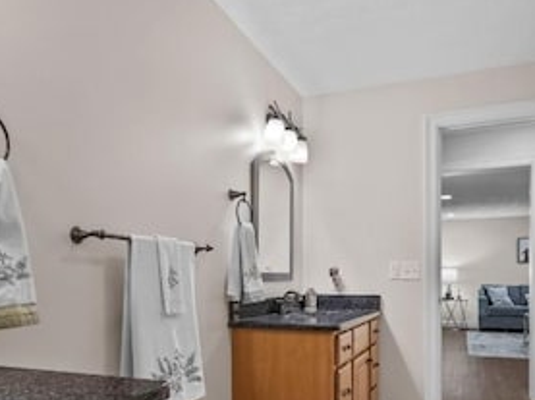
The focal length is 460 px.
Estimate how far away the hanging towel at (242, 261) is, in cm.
221.1
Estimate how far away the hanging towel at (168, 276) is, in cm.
161.5
